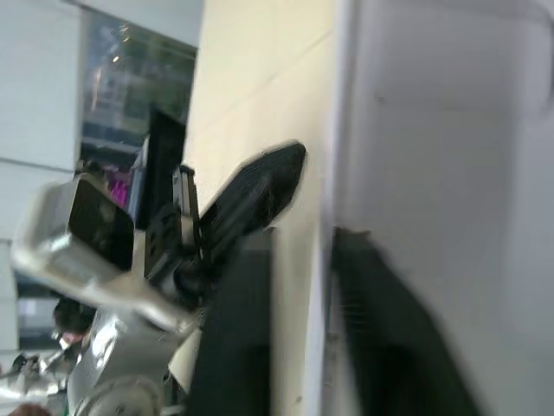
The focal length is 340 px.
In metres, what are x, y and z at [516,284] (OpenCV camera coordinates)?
(0.099, 0.031, 0.137)

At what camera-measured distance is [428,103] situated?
144 mm

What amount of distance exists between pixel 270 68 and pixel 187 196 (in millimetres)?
274

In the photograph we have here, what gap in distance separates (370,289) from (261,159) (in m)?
0.10

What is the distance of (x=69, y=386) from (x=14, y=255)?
14.3cm

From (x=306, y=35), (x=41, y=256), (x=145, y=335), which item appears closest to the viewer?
(x=41, y=256)

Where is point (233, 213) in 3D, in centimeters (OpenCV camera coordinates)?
(-1.8, 0.3, 15.9)

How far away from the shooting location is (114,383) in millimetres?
212

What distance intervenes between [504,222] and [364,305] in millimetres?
106

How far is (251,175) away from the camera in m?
0.16

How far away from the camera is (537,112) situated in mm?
146

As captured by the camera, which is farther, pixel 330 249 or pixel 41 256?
pixel 41 256

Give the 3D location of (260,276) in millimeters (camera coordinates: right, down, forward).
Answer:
(-3, 15, 73)

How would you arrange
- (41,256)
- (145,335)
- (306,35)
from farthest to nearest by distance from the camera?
(306,35) > (145,335) > (41,256)

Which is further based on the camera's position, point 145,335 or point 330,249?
point 145,335

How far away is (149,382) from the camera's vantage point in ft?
0.73

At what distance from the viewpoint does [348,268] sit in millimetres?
75

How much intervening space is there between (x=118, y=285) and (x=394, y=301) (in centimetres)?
13.8

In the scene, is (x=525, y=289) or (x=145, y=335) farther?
(x=145, y=335)

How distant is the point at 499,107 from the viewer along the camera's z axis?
14.7 cm

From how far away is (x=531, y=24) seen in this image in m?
0.15

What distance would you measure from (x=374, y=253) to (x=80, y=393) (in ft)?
0.72

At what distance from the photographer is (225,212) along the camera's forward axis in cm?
16.4
